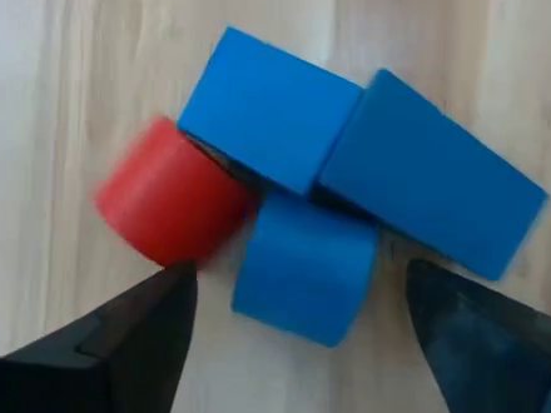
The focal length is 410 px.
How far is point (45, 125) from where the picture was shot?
0.409 feet

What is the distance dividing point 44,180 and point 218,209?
2.38 inches

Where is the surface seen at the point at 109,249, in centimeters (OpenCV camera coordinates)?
(-5.1, 1.3, 12.5)

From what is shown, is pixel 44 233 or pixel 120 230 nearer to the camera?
pixel 120 230

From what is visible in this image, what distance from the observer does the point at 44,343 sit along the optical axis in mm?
62

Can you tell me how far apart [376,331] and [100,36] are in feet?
0.40

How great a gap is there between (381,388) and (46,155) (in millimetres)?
125

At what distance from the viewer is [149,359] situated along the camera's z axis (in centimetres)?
7.3

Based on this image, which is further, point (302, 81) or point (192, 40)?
point (192, 40)

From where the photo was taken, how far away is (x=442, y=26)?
12.0 centimetres

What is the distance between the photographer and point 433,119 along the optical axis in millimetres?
106

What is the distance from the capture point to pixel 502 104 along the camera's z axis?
12.0 cm

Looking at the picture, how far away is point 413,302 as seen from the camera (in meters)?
0.10

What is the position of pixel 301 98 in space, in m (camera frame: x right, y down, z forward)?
(0.006, -0.027, 0.100)

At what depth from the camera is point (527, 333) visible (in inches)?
2.65

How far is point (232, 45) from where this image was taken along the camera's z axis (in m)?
0.10

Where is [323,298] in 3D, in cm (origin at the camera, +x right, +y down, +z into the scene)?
(1.2, 2.3, 10.2)

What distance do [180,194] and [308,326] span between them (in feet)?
0.15

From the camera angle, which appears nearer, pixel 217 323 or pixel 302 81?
pixel 302 81

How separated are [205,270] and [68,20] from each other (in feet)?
0.29

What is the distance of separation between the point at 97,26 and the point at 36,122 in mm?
35
